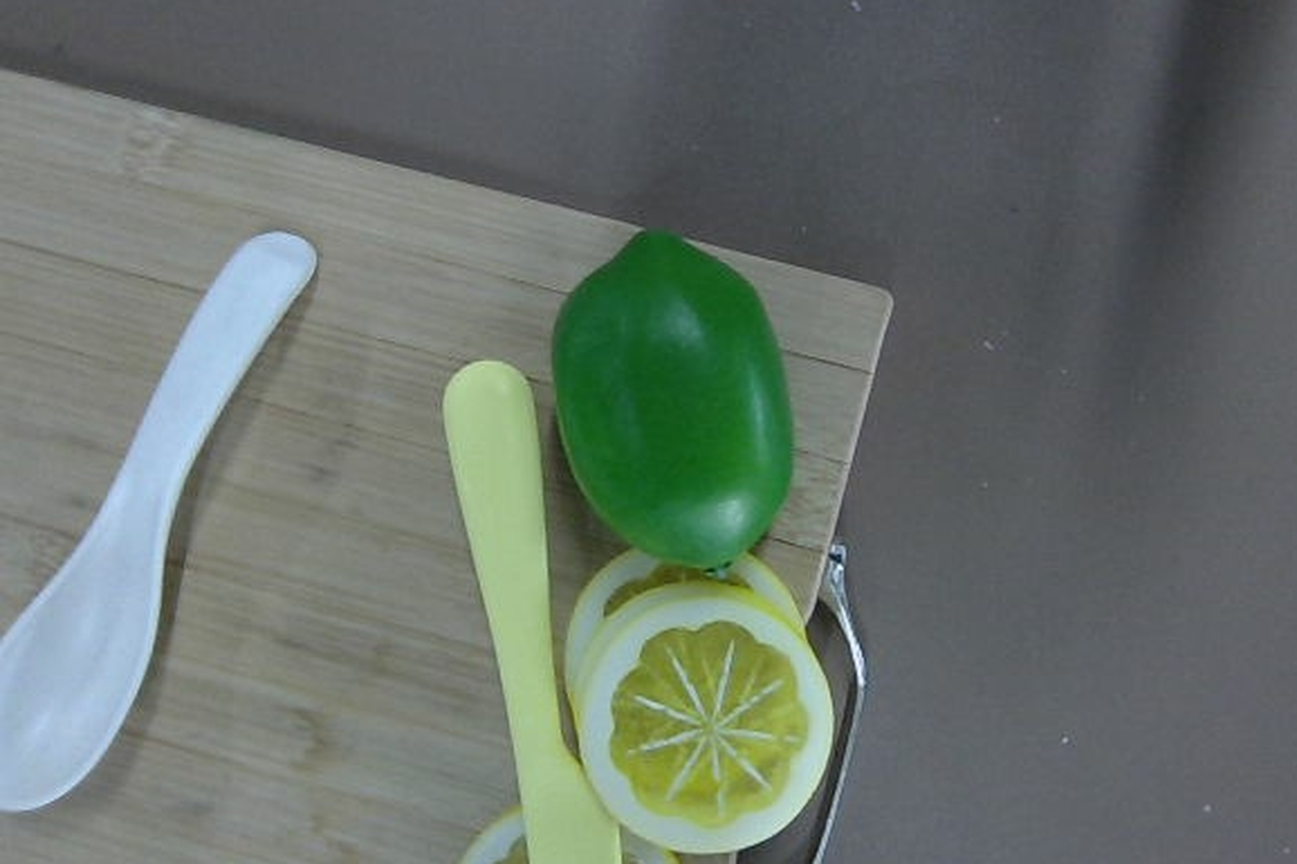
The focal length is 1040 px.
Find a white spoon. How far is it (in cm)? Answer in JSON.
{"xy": [77, 647], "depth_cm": 24.2}
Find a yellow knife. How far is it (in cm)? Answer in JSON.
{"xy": [490, 423], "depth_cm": 23.7}
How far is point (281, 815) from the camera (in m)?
0.249
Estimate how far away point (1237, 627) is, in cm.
25.0
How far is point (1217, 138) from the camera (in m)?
0.248
